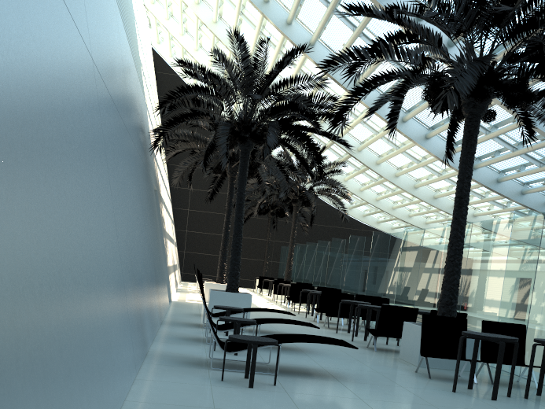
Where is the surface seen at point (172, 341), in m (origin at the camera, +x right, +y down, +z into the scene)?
(-1.57, 2.12, 10.57)

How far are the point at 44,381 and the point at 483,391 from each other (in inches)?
281

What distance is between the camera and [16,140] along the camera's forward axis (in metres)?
3.34

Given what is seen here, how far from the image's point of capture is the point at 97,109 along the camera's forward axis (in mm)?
7143

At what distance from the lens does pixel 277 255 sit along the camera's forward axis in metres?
41.7

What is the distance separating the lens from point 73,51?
5.97m

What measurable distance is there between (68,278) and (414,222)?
33058 mm

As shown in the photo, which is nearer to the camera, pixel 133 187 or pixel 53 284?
pixel 53 284

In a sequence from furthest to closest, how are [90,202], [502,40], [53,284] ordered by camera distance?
[502,40], [90,202], [53,284]

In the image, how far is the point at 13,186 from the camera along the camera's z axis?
3121 mm

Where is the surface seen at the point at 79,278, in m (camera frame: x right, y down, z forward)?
(-1.26, 0.47, 4.46)

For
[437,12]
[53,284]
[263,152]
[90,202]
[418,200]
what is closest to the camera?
[53,284]

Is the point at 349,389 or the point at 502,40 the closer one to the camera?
the point at 349,389

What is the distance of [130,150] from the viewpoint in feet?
37.4

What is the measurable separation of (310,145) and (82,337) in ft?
42.5

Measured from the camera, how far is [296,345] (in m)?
12.0

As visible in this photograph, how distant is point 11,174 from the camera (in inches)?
123

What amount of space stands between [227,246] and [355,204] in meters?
19.0

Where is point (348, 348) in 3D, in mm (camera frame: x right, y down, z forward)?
(1410, 2613, 12391)

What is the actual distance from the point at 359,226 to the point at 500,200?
15.4 m

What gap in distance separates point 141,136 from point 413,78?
6705 mm

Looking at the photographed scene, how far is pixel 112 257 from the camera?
6.52 metres
